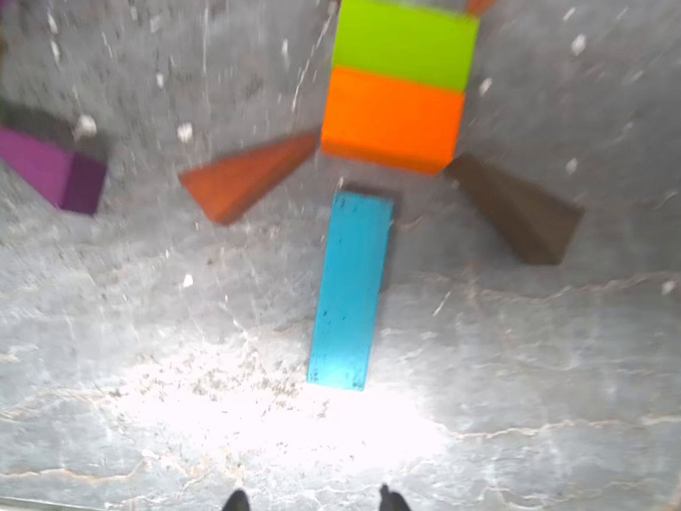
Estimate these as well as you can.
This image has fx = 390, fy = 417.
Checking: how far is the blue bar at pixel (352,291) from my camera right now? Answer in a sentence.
The distance from the camera to the blue bar at pixel (352,291) is 193 millimeters.
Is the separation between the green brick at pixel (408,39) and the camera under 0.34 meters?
yes
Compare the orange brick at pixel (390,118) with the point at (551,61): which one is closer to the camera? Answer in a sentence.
In the depth comparison of the orange brick at pixel (390,118) and the point at (551,61), the closer one is the orange brick at pixel (390,118).
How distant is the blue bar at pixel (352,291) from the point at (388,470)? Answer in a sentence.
The point at (388,470) and the blue bar at pixel (352,291) sit about 97 millimeters from each other.
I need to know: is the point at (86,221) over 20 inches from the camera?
no
